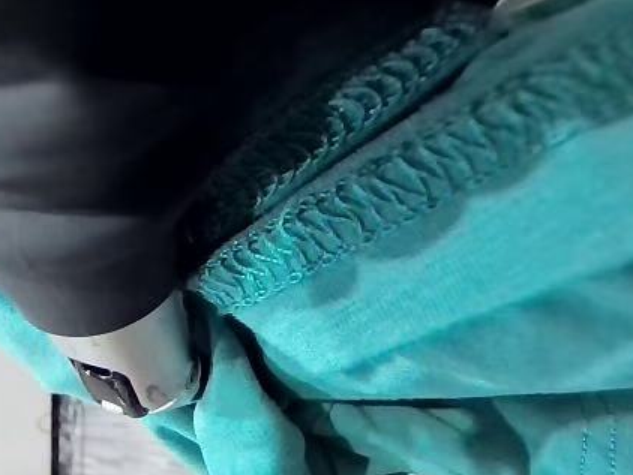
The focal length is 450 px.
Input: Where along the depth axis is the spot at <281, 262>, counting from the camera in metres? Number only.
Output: 0.071
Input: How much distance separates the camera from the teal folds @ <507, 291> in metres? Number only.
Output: 0.066
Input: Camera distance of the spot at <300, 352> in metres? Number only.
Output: 0.082
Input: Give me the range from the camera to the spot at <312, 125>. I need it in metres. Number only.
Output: 0.064
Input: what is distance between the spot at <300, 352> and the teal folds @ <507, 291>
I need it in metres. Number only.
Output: 0.035
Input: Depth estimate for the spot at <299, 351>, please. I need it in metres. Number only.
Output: 0.081
